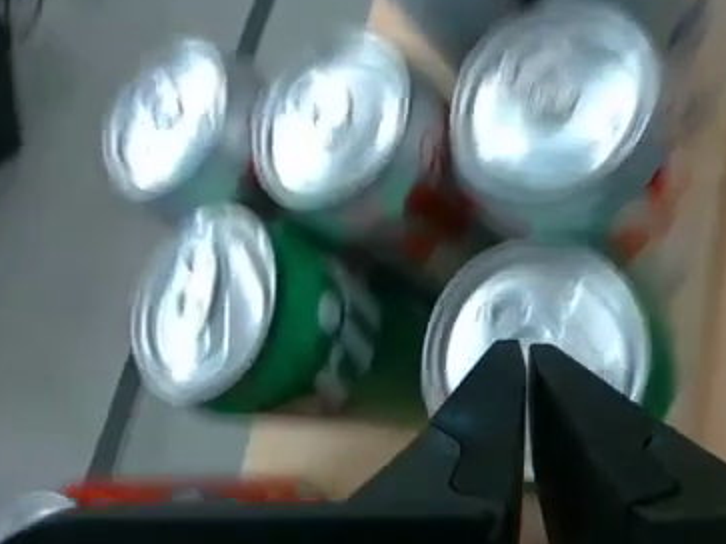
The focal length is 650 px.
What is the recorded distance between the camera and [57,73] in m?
2.21

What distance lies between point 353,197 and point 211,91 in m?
0.07

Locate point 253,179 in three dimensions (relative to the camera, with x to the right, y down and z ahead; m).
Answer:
(-0.036, -0.031, 0.225)

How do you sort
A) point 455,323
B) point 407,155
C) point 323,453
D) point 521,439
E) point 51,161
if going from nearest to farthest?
point 521,439
point 455,323
point 407,155
point 323,453
point 51,161

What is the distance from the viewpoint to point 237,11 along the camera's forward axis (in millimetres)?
1895

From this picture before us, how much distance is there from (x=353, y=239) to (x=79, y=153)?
80.94 inches

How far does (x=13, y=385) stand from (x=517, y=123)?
6.698ft

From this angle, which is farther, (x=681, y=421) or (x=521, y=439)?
(x=681, y=421)

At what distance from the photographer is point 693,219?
0.24 meters

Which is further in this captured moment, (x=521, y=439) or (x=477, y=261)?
(x=477, y=261)

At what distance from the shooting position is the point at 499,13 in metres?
0.21

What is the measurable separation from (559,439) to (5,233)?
231.3cm

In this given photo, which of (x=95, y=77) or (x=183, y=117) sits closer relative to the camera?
(x=183, y=117)

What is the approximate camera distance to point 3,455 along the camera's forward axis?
6.143 feet

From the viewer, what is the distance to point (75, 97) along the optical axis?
2.13 metres

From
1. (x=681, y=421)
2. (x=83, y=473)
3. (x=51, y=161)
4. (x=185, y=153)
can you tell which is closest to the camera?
(x=185, y=153)

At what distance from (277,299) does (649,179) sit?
105 mm

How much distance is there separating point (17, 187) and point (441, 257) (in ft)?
7.27

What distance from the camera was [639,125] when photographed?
0.489 feet

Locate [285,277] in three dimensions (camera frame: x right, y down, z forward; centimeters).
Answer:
(-2.1, 0.1, 19.1)

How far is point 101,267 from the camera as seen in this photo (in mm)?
1884

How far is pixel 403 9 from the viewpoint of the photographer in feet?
0.70

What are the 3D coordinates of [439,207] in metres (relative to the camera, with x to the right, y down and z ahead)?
(0.024, -0.020, 0.199)
